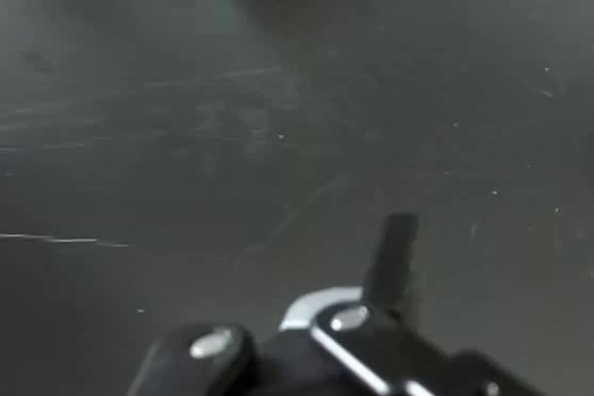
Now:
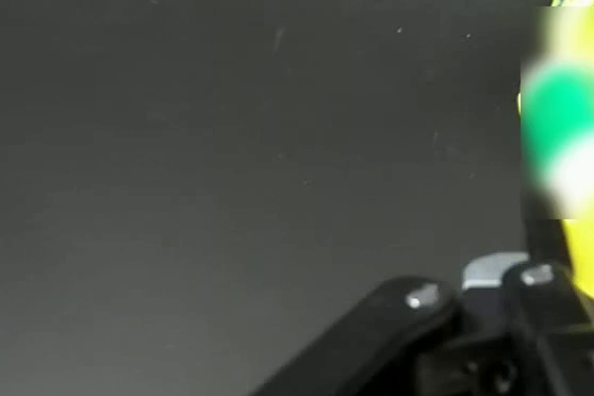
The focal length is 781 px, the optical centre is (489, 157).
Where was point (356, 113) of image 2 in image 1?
[535, 268]
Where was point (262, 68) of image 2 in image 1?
[466, 251]
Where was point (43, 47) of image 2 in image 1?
[314, 266]
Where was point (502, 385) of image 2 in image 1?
on the gripper
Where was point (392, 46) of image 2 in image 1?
[554, 219]
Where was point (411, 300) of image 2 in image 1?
on the gripper
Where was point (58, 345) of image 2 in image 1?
out of view
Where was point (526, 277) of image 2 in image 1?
on the gripper
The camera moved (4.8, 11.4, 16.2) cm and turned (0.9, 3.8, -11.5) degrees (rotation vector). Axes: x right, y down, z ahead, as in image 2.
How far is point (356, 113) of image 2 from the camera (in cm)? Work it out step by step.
Match in image 1: (535, 268)
Lens distortion: small
Without the rotation = (535, 268) rotated by (-0.9, -3.8, 11.5) degrees = (459, 282)
Disparity in y = 282 − 113 = 169 px
Pixels from centre = 282 − 157 = 125 px
Depth = (focal length × move down − pixels from centre × move ahead) ÷ disparity = (781 × 11.4 − 125 × 16.2) ÷ 169 = (8903.4 − 2025) ÷ 169 = 6878.4 ÷ 169 = 40.7 cm
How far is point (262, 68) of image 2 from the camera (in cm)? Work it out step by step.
Match in image 1: (466, 251)
Lens distortion: small
Without the rotation = (466, 251) rotated by (-0.9, -3.8, 11.5) degrees = (395, 252)
Disparity in y = 252 − 68 = 184 px
Pixels from centre = 252 − 157 = 95 px
Depth = (focal length × move down − pixels from centre × move ahead) ÷ disparity = (781 × 11.4 − 95 × 16.2) ÷ 184 = (8903.4 − 1539) ÷ 184 = 7364.4 ÷ 184 = 40.0 cm
